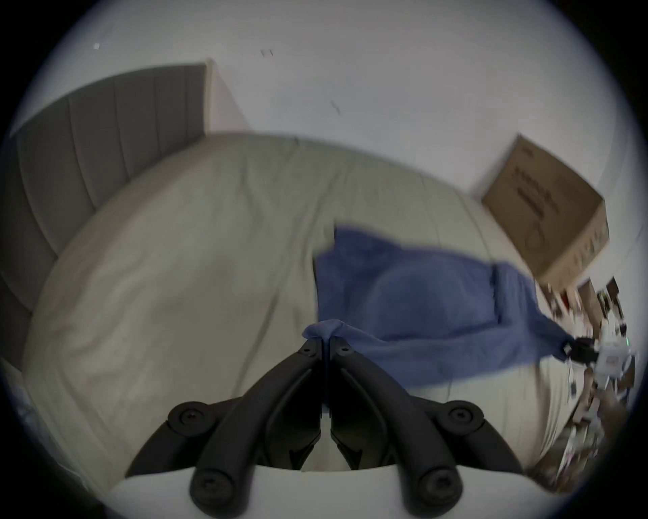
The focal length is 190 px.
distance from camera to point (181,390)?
124 millimetres

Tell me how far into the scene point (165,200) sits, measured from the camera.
289 millimetres

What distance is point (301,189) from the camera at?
386 millimetres

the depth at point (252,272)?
233 millimetres

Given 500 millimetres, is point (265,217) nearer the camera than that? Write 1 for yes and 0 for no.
1

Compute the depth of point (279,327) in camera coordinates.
195 millimetres

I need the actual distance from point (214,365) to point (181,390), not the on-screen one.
49 millimetres

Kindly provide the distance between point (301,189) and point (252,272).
230 millimetres

